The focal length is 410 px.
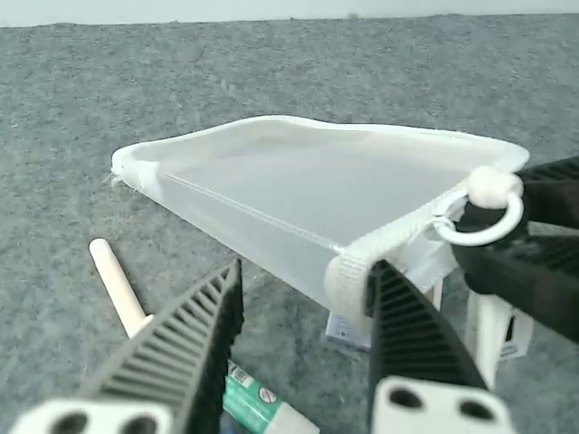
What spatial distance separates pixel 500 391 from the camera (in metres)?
0.220

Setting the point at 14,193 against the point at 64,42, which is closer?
the point at 14,193

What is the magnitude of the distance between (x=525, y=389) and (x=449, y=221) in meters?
0.155

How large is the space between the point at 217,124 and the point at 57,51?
180mm

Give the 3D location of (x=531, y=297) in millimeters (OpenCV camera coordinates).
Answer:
(57, 19, 97)

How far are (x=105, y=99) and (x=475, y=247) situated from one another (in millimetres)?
326

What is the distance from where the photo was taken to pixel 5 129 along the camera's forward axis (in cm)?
31.3

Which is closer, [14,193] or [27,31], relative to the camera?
[14,193]

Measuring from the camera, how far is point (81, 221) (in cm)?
26.8

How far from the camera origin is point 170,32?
1.369 ft

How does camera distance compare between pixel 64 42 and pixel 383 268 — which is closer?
pixel 383 268

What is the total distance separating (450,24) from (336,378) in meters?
0.418

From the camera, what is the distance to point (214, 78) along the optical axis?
0.374 metres

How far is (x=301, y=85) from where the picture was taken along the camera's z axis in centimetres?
37.4

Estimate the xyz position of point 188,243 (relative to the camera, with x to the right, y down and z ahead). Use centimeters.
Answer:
(-6.4, 1.6, 26.2)

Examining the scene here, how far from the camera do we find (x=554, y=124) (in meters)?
0.359

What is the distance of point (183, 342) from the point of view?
0.301ft
